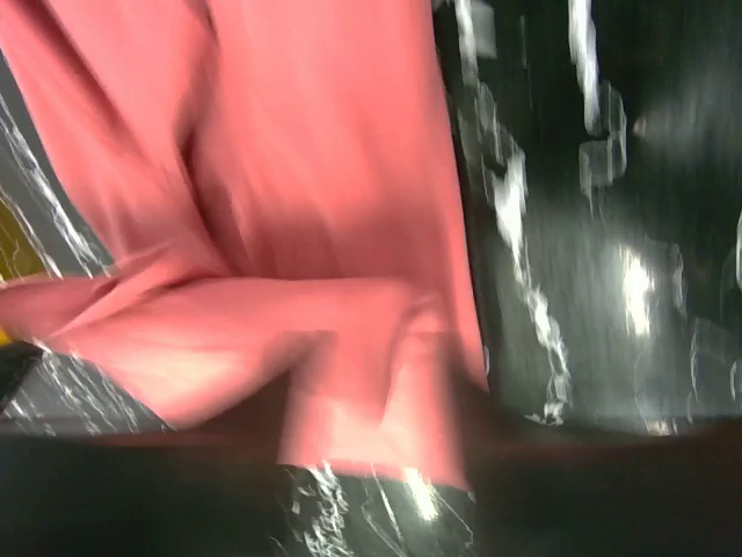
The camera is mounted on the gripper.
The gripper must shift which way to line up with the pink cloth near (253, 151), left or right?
left
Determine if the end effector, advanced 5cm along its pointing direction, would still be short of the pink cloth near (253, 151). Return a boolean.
True
